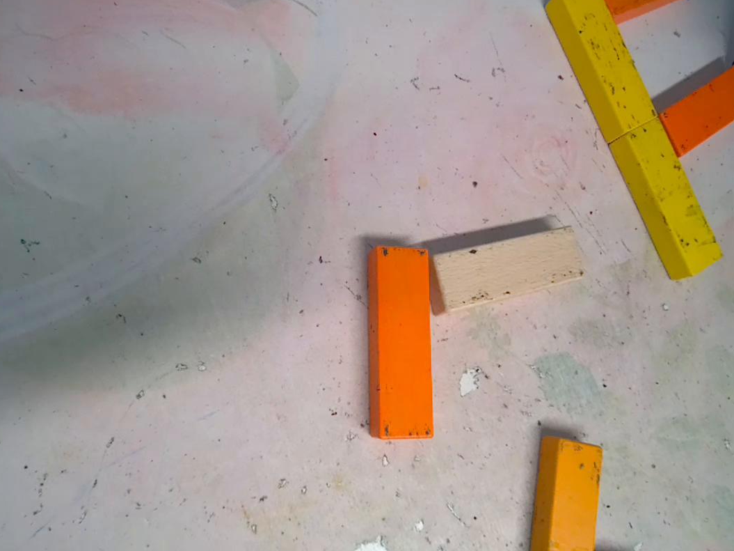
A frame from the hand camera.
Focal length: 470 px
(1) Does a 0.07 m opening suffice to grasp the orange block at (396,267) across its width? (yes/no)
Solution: yes
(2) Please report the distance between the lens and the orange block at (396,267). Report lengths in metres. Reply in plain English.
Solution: The distance between the camera and the orange block at (396,267) comes out to 0.23 m.
